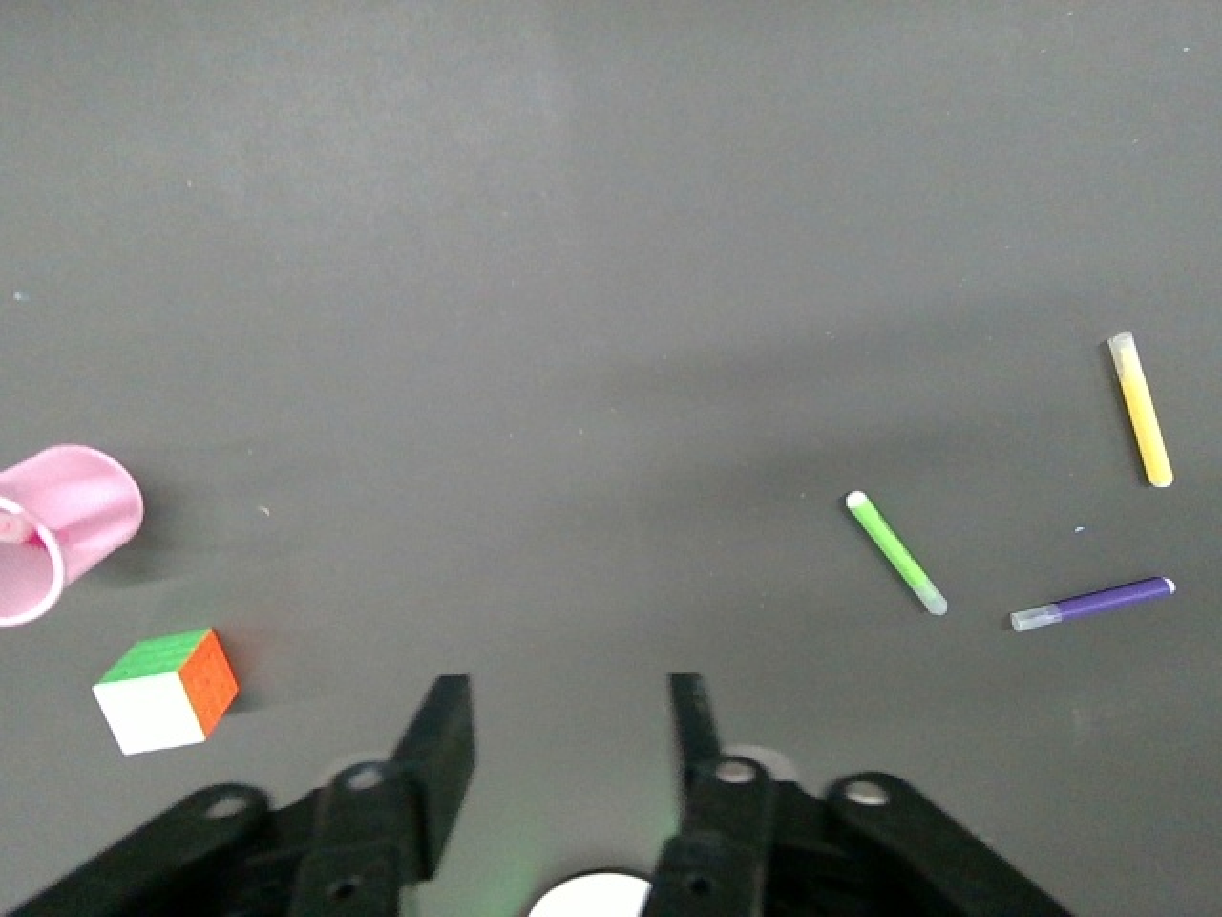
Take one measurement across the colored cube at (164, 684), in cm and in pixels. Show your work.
True size ≈ 8.8 cm
Edge pixels: (149, 639), (185, 746)
Size in the image = √((185 - 149)² + (746 - 639)²) = 113 px
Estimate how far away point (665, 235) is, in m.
0.494
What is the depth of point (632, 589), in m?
0.583
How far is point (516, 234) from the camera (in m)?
0.488
